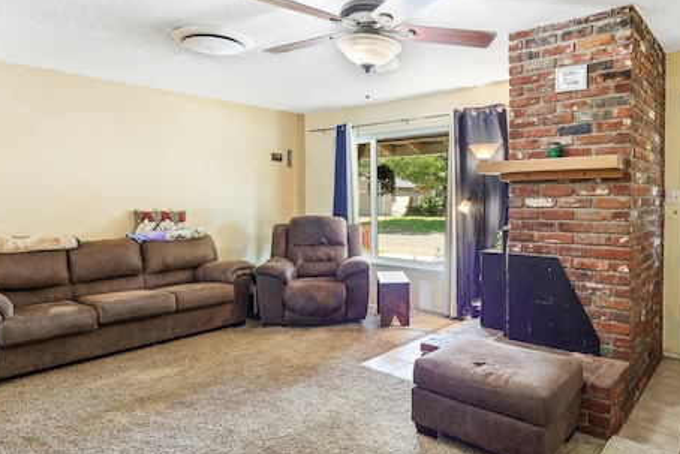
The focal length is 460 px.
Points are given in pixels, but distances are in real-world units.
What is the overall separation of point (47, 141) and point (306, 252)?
257cm

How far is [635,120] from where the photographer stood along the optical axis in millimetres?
2574

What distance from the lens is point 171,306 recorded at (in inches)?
164

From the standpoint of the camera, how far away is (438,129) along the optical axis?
491 cm

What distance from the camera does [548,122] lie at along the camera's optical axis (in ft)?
9.21

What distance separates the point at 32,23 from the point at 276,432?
2.94 metres

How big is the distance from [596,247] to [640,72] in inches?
44.4

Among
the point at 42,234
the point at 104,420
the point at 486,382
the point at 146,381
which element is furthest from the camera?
the point at 42,234

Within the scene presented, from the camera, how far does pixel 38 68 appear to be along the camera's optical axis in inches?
164

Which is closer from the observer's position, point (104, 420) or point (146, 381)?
point (104, 420)

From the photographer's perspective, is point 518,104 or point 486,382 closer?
point 486,382

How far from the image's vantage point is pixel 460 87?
4531 millimetres

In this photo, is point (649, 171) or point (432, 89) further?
point (432, 89)

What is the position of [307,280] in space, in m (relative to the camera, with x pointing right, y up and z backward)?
(-0.30, -0.52, -4.65)

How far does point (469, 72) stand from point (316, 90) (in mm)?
1642

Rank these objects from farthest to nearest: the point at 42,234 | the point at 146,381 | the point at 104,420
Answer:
the point at 42,234 > the point at 146,381 > the point at 104,420

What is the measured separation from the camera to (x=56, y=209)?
14.4 ft

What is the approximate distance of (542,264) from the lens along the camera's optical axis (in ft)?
9.32

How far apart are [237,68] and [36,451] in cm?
296

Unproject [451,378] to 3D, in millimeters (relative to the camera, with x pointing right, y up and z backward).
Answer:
(563, -747, -2297)

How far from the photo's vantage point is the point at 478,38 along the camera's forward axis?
7.26 feet

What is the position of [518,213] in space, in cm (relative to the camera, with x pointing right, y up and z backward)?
(122, 9, -300)

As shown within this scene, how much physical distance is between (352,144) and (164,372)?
3.31 m
